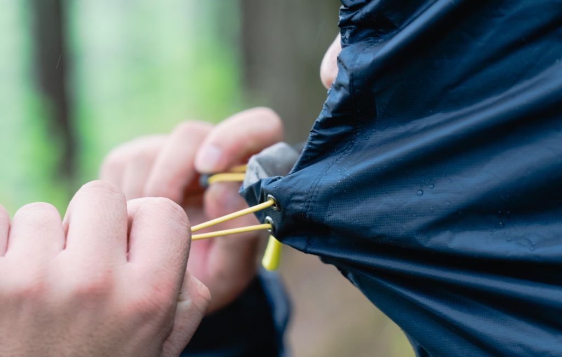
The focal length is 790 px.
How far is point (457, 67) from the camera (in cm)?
24.6
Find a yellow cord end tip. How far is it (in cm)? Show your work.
Position in the image: (272, 255)
Opposite edges: (270, 271), (274, 236)
Apparent size = sqrt((274 - 270)**2 + (271 - 236)**2) = 35 px
Physical size ~ 1.4 cm
Depth = focal length * physical size / apparent size = 790 * 1.4 / 35 = 31.6 cm
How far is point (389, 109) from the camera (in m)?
0.252
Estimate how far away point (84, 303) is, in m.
0.228
